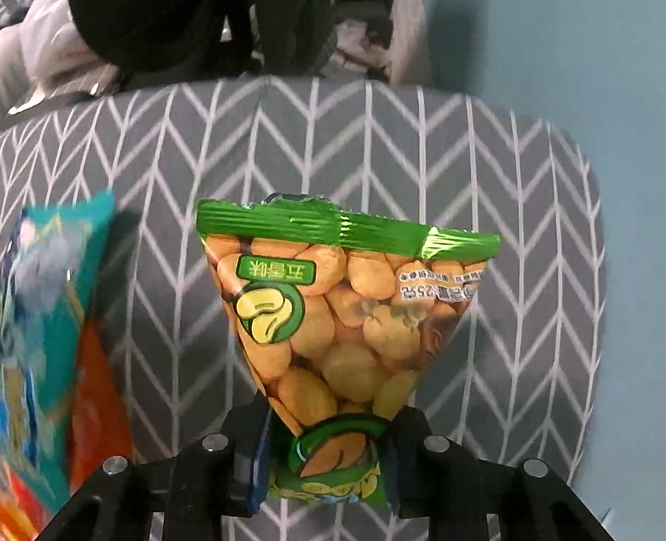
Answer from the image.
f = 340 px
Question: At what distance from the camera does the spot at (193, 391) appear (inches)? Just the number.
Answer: 5.4

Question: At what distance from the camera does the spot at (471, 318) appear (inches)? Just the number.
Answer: 5.6

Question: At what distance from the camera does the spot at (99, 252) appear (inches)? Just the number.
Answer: 5.0

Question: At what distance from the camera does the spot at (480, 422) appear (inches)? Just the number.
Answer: 5.4

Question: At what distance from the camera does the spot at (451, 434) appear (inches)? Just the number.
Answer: 5.4

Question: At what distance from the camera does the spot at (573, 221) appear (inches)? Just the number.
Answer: 5.9

